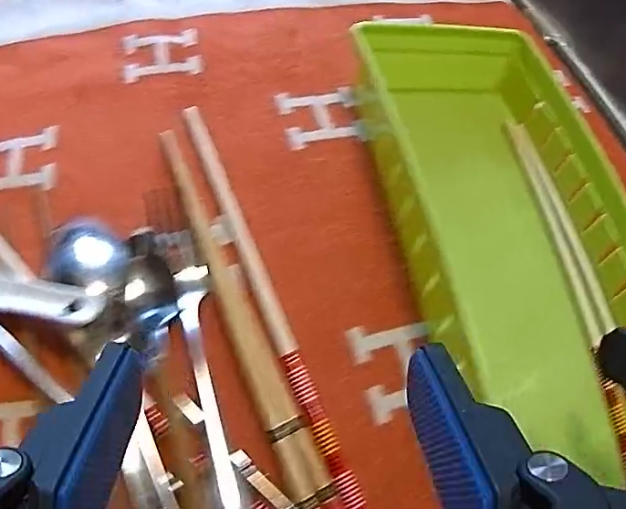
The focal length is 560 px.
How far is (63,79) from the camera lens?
305 millimetres

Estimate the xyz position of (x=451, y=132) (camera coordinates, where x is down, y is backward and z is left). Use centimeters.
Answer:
(-7.2, -32.3, -8.3)

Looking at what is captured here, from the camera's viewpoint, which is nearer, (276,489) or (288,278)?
(276,489)

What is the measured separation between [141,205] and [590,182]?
0.236 m

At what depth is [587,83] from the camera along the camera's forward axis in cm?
73.4

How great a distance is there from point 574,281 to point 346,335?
12.8 centimetres

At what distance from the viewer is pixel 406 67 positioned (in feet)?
1.053

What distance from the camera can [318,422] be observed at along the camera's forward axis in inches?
8.72

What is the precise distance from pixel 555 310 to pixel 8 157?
0.984 feet

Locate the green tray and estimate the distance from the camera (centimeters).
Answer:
(463, 180), 30.4 centimeters

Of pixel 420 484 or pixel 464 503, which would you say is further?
pixel 420 484

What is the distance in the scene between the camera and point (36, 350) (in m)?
0.220

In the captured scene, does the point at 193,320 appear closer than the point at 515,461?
No

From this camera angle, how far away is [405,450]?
8.87 inches

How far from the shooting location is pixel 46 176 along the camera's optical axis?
0.267 meters

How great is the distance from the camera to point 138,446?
7.82 inches

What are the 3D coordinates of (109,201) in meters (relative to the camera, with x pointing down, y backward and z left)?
(-0.026, -0.266, 0.101)

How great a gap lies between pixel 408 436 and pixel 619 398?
11.3 centimetres
